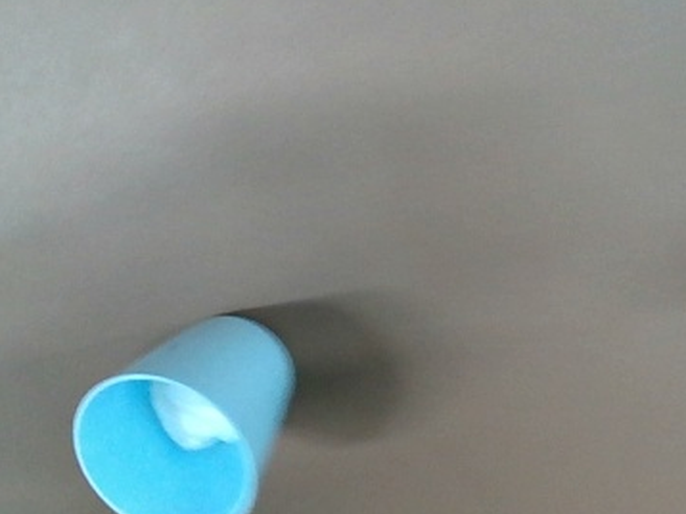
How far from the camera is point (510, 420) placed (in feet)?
1.104

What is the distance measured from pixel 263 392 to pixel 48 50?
6.88 inches

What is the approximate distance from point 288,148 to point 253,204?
1.19 inches

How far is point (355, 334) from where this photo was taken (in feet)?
1.118

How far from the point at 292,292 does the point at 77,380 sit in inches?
5.22

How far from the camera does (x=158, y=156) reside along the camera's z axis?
1.098ft

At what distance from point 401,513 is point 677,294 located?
172 mm

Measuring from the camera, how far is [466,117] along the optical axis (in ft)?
0.980

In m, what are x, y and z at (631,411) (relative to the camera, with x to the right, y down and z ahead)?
(0.128, 0.069, 0.320)

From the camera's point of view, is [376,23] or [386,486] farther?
[386,486]

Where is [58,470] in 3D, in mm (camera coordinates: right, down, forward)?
(-159, 120, 411)

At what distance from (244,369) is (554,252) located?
136mm

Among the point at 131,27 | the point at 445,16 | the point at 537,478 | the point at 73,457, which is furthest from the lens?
the point at 73,457

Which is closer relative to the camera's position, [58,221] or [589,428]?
[589,428]

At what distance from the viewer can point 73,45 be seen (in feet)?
1.075

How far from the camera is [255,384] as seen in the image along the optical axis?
0.299 metres

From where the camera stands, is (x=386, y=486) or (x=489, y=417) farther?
(x=386, y=486)

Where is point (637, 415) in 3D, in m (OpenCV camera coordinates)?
(0.131, 0.070, 0.320)

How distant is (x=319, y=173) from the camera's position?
0.321 m

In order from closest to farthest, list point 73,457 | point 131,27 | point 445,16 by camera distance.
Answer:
point 445,16
point 131,27
point 73,457

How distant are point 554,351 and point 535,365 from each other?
0.035 ft

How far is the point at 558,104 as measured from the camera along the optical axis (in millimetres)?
289

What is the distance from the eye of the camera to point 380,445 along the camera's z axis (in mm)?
357
